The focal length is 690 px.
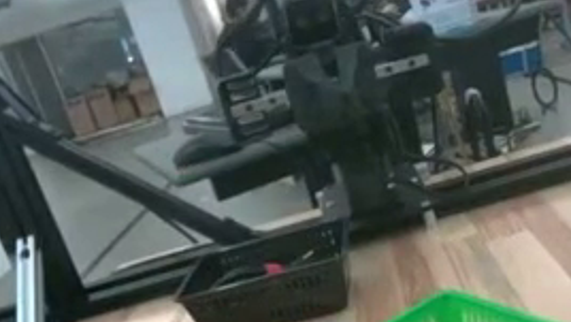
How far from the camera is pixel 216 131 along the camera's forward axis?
1.233 meters

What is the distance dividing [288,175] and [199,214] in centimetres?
41.3

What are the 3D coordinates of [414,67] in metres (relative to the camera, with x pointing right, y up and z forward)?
(0.113, 0.080, 0.601)

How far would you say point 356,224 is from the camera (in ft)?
2.501

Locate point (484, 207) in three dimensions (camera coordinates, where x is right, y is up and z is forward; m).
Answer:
(0.219, -0.051, 0.739)

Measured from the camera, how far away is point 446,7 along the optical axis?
131.2 centimetres

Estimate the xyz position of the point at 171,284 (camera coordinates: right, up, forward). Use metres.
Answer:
(-0.127, -0.141, 0.795)

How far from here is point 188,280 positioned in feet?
2.153

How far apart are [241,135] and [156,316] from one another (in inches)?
9.63

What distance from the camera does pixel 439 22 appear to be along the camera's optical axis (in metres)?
1.309

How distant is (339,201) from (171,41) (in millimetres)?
3617

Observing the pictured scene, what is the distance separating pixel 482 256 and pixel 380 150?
19.1cm

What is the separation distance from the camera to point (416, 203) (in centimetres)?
75.4

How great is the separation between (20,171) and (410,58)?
1.423 ft

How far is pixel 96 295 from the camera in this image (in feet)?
2.673

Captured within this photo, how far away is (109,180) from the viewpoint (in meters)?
0.772

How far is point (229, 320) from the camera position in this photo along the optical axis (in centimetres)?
60.9
